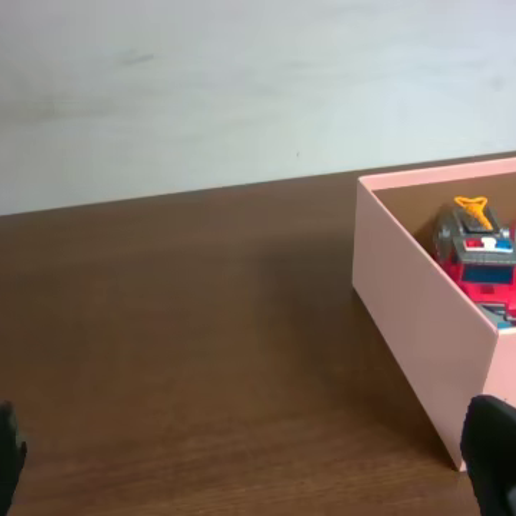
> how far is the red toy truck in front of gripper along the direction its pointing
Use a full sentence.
The axial distance from the jaws to the red toy truck is 22.9 centimeters.
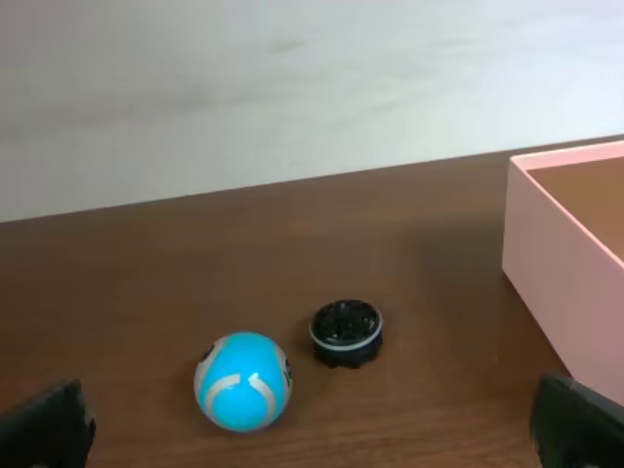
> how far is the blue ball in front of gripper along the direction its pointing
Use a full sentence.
The axial distance from the jaws to the blue ball is 13.5 centimeters.
